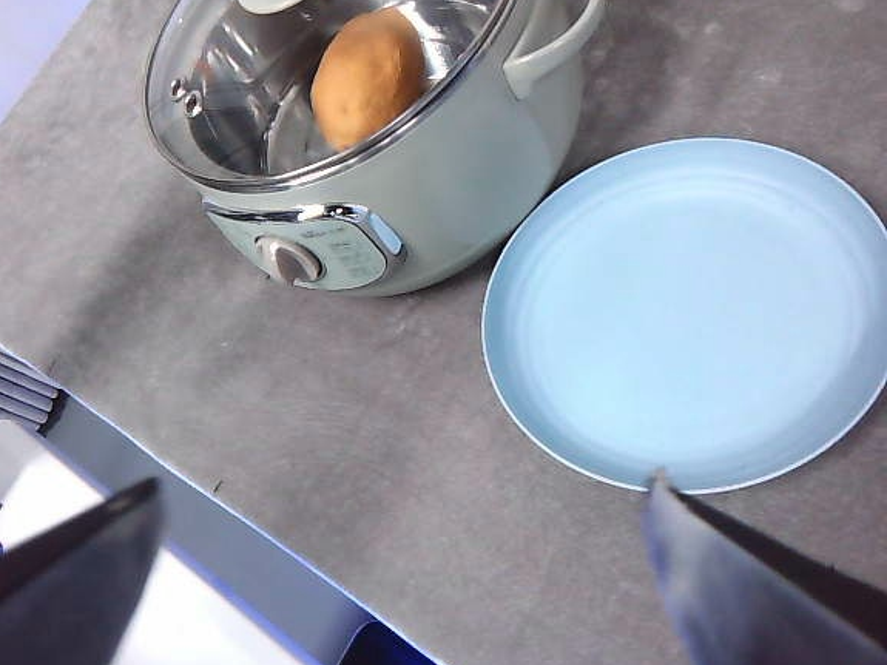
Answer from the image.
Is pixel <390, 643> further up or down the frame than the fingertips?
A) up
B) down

B)

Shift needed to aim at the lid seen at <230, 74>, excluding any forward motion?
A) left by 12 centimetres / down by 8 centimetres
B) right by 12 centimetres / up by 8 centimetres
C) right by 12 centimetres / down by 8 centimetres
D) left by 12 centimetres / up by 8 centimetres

D)

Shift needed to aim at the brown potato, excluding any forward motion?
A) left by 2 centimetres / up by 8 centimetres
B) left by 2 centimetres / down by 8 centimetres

A)

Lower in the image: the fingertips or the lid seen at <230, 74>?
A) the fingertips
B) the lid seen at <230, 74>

A)

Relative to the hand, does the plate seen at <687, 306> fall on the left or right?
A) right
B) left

A)

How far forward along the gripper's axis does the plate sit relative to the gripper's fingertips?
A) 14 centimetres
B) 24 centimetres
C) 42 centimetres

B)

